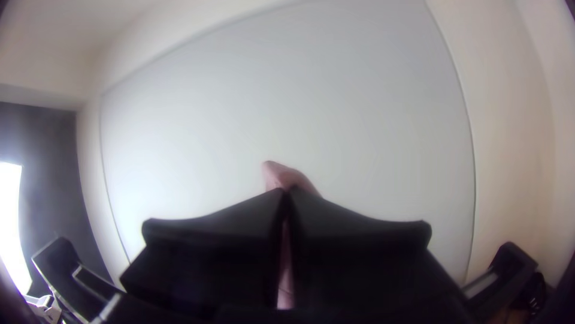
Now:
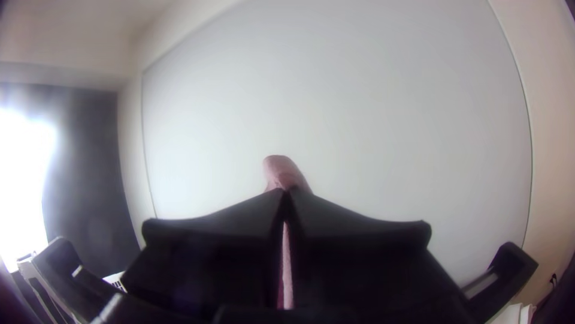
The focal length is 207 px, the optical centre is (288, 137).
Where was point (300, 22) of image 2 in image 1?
[252, 66]
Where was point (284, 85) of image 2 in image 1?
[234, 131]
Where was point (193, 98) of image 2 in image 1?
[150, 134]
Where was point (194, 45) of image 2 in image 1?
[149, 77]
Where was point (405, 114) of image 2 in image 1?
[347, 163]
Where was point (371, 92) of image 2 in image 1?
[315, 142]
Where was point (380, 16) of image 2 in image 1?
[331, 64]
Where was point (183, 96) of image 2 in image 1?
[140, 129]
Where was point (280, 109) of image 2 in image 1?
[231, 154]
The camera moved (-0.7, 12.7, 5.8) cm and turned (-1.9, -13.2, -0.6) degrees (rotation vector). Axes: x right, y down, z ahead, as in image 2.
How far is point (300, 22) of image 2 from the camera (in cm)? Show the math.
Same point in image 1: (252, 66)
Lens distortion: too large to triangulate
Depth ≈ 63.7 cm
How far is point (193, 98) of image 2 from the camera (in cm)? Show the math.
Same point in image 1: (150, 134)
Lens distortion: too large to triangulate
Depth ≈ 85.3 cm
